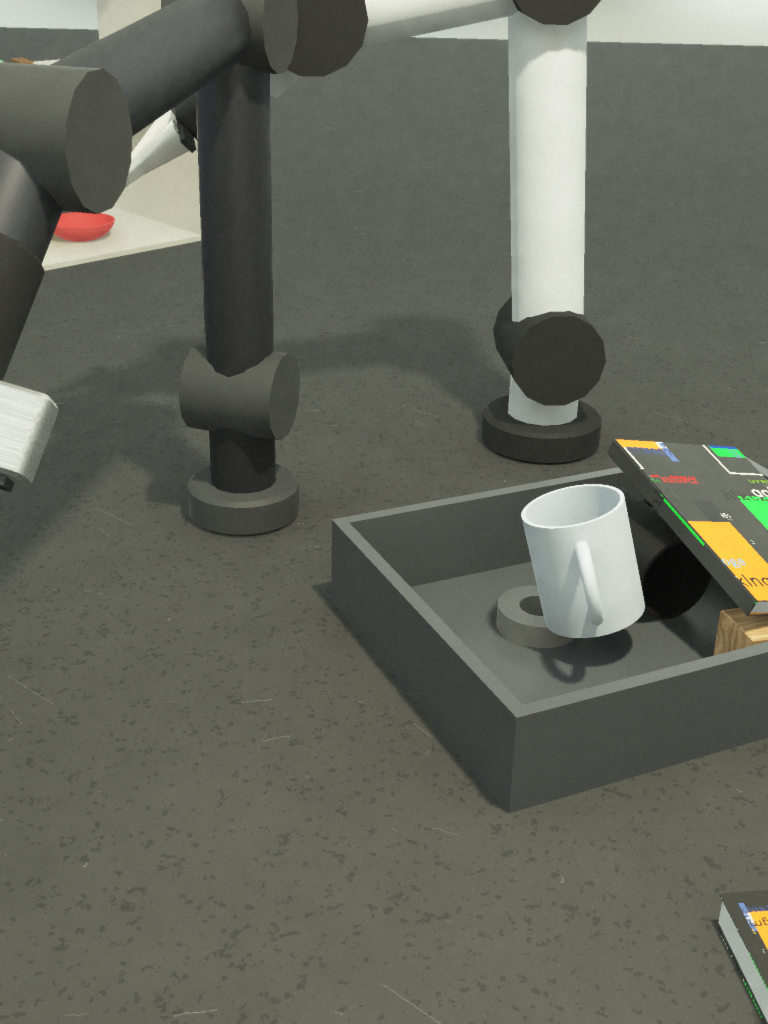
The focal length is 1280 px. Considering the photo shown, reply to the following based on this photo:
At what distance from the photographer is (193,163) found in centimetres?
209.4

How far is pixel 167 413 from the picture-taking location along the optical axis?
144.4cm

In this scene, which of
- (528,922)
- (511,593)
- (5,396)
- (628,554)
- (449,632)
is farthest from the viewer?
(511,593)

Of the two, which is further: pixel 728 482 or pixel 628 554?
pixel 728 482

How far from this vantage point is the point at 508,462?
1.340 metres

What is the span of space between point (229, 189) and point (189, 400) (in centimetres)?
19.1

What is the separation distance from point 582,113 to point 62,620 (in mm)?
671

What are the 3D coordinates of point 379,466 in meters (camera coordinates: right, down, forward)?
(-0.005, -0.047, 1.324)

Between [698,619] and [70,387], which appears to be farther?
[70,387]

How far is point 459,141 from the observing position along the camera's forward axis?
3017 millimetres

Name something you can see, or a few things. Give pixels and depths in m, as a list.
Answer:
- book (708, 509): 1.021 m

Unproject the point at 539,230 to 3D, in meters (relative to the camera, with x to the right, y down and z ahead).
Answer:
(0.152, -0.275, 1.253)

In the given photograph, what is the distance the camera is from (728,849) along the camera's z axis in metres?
0.806

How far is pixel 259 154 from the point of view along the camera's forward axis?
1.056 meters

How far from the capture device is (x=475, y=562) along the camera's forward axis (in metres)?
1.111

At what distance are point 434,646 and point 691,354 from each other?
2.954 feet

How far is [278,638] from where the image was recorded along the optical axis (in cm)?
101.9

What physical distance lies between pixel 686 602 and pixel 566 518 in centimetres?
13.7
